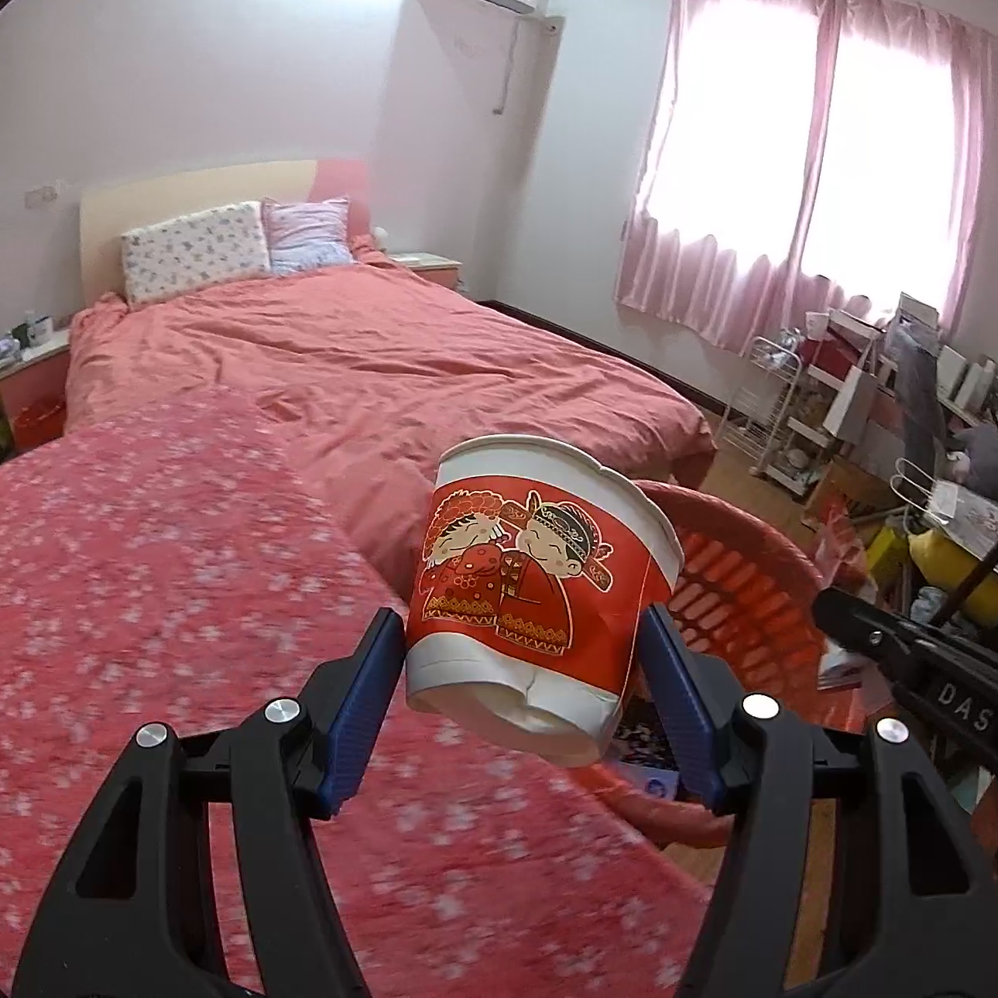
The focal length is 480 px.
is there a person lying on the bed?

No, nobody is on the bed.

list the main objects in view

paper cup, gripper, bed, pillows, basket, curtains, shelf clutter

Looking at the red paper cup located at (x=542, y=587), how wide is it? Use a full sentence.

The true width of the red paper cup located at (x=542, y=587) is 59mm.

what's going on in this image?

A black two-jaw gripper holds a red and white paper cup over a pink floral surface in a bedroom with a bed and a curtained window.

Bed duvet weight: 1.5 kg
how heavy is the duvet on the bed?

The duvet weighs 1.5 kg.

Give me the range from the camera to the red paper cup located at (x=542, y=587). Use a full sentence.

The camera sees the red paper cup located at (x=542, y=587) at a depth of 105mm.

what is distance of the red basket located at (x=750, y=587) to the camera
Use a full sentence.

The camera's distance to the red basket located at (x=750, y=587) comes out to 380mm.

